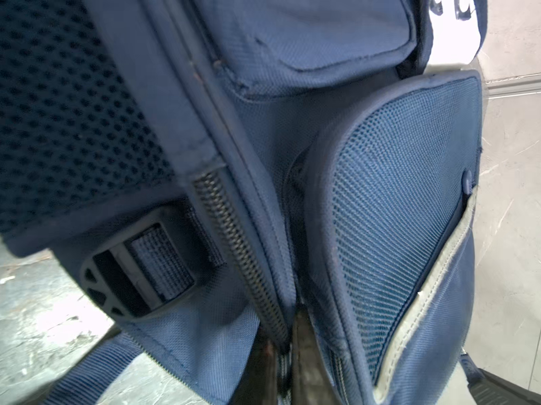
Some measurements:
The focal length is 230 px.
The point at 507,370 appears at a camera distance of 0.541 m.
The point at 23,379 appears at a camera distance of 0.126 m.
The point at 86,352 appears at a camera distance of 0.139 m.
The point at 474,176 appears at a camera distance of 0.161 m.
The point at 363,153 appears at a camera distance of 0.076 m.
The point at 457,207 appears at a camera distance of 0.144 m.
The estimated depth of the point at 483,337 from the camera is 0.579 m.
